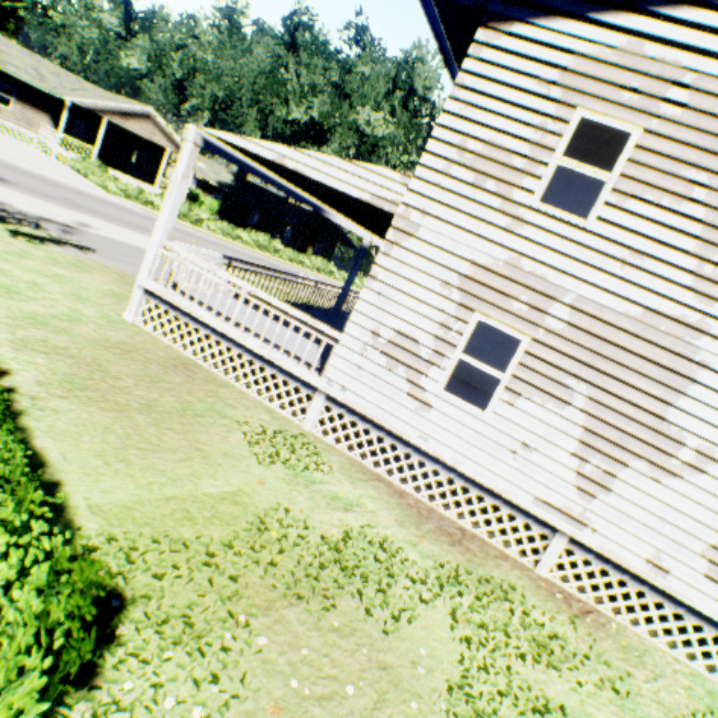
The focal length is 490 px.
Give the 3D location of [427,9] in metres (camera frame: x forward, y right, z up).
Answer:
(8.73, 1.22, 6.08)

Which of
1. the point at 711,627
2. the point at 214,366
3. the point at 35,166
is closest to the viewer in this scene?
the point at 711,627

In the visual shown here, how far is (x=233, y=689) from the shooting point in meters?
3.87

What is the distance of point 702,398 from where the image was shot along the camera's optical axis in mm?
7045

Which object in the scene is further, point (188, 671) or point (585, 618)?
point (585, 618)

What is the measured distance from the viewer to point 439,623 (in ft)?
18.7

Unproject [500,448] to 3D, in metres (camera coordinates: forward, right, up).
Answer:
(8.21, 2.45, -1.56)

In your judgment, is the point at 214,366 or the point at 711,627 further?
the point at 214,366

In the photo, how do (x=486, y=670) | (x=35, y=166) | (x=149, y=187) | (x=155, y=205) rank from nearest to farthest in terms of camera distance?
(x=486, y=670), (x=35, y=166), (x=155, y=205), (x=149, y=187)

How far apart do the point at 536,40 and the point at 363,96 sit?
42.2 metres

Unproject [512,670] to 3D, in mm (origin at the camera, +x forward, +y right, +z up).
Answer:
(5430, 1800, -3641)

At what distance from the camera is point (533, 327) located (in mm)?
7962

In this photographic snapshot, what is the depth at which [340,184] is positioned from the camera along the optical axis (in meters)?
9.26

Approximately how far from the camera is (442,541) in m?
7.67

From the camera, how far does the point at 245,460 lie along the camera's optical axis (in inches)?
295

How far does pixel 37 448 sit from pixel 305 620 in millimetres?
3660

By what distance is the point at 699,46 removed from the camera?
7.02 m

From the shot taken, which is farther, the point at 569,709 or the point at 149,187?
the point at 149,187

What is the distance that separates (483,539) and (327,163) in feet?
24.5

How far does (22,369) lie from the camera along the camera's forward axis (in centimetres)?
731

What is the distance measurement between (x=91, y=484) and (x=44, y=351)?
145 inches

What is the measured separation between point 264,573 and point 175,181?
340 inches

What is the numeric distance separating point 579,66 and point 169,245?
8.51m
